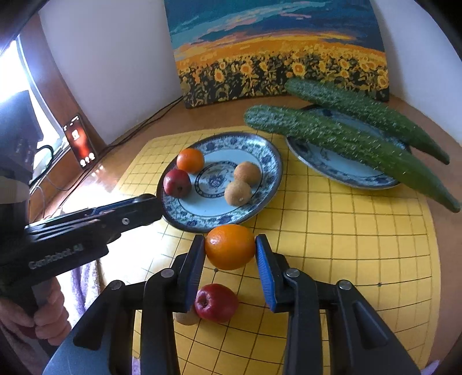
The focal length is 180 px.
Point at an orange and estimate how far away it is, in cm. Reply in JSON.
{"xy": [230, 244], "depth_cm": 10.9}
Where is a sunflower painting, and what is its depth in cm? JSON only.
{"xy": [234, 48], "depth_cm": 28.7}
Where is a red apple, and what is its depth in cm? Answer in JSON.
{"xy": [215, 303], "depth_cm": 10.1}
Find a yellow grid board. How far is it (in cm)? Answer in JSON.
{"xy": [332, 231], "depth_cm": 13.6}
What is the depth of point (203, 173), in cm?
21.8
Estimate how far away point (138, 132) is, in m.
0.422
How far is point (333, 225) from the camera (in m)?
0.138
